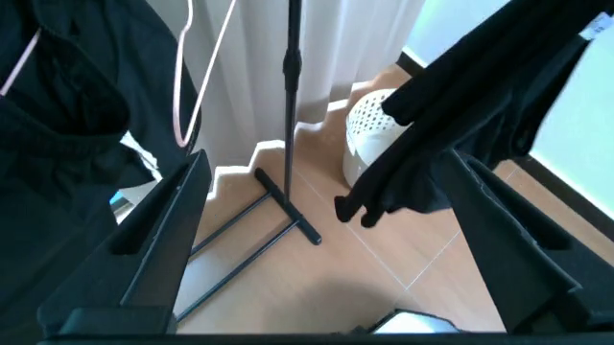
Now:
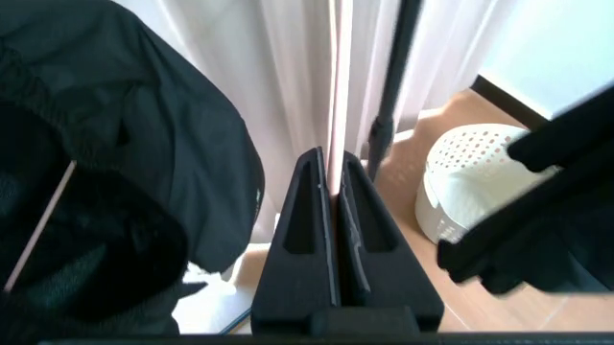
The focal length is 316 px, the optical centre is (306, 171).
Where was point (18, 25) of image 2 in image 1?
out of view
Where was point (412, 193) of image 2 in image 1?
[341, 150]
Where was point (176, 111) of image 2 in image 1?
[119, 29]
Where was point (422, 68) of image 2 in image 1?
[349, 36]
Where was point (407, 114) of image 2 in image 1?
[338, 81]
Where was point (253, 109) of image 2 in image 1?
[191, 51]
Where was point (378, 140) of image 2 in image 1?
[289, 70]
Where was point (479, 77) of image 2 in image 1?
[403, 53]
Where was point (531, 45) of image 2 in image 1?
[443, 27]
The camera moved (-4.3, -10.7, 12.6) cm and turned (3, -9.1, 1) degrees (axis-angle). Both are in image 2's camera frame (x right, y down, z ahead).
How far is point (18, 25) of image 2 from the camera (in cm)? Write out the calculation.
Match in image 1: out of view, so can't triangulate
Depth: about 20.4 cm
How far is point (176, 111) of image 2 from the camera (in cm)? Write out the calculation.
Match in image 1: (119, 29)
Lens distortion: small
Without the rotation = (119, 29) rotated by (-3, 9.1, -1) degrees = (182, 61)
Parallax in y = 61 - 111 = -50 px
Pixels from centre = 61 - 171 = -110 px
Depth = (focal length * move down - pixels from centre * move ahead) / parallax = (316 * (-10.7) - (-110) * 12.6) / (-50) = (-3381.2 - (-1386)) / (-50) = -1995.2 / (-50) = 39.9 cm
